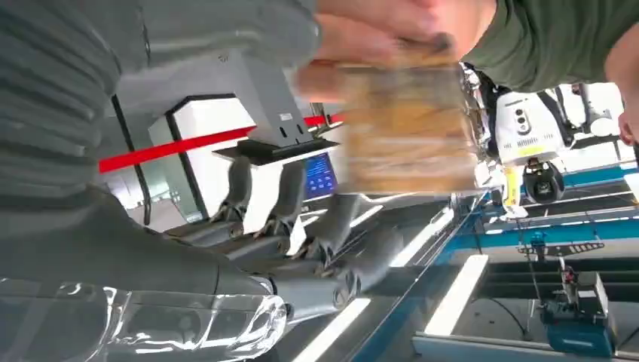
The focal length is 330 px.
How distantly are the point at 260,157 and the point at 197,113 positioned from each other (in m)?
2.49

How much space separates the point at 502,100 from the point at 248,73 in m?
1.21

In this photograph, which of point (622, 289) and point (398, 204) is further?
point (398, 204)

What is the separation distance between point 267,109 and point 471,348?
6.678ft

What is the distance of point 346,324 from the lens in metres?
3.08

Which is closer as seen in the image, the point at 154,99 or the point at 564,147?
the point at 564,147

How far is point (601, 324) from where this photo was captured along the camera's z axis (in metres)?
1.60

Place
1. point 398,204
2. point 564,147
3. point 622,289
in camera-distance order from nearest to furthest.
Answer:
point 564,147
point 622,289
point 398,204

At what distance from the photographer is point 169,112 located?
142.25 inches

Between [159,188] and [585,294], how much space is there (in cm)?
478.5

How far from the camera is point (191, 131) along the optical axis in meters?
3.49

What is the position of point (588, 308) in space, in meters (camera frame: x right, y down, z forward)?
(1.349, 0.628, 1.621)

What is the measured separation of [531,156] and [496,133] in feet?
0.64

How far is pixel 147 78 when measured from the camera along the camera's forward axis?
264.6cm

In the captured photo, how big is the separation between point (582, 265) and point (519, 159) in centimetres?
217.8

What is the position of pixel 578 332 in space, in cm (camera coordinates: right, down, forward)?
(130.4, 74.7, 162.6)

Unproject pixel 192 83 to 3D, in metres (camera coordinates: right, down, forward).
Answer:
(-1.205, -0.953, 3.069)

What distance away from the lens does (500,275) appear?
321.4 centimetres

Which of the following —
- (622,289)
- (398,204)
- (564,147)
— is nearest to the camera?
(564,147)

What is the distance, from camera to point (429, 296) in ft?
11.19

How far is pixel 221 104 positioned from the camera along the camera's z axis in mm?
3630

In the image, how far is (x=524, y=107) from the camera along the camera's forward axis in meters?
1.55

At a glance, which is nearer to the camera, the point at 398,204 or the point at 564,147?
the point at 564,147
